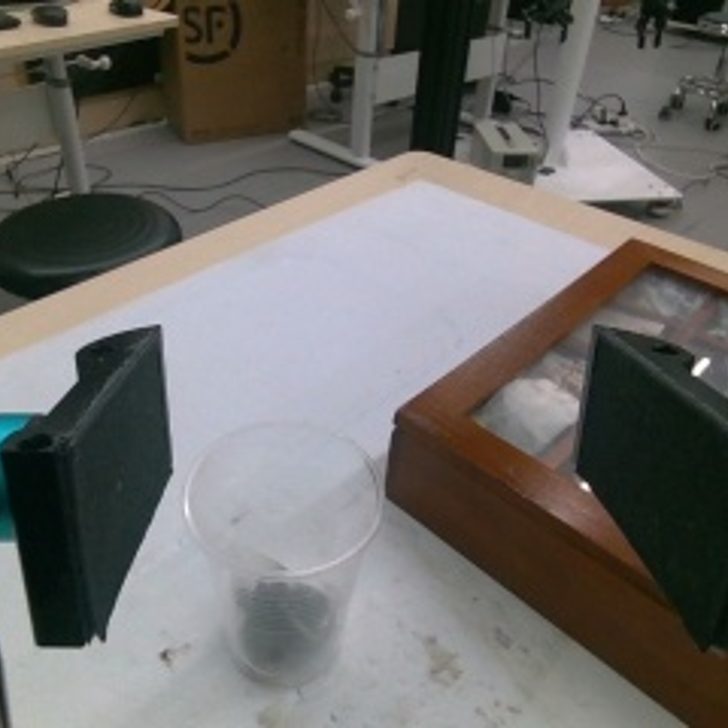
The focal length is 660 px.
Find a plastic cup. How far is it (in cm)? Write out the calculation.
Position in the image: (280, 486)
Endpoints: (283, 426), (283, 684)
Size in the image = 684 - 426 = 258 px
True size ~ 10.4 cm
Depth = focal length * true size / size in the image = 660 * 10.4 / 258 = 26.6 cm
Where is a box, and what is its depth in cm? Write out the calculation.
Position in the image: (232, 56)
Endpoints: (162, 71), (304, 71)
Size in the image = 304 - 162 = 142 px
True size ~ 54.8 cm
Depth = focal length * true size / size in the image = 660 * 54.8 / 142 = 254.7 cm
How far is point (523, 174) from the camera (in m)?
2.188
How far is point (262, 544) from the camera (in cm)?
26.9
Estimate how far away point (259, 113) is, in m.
2.618
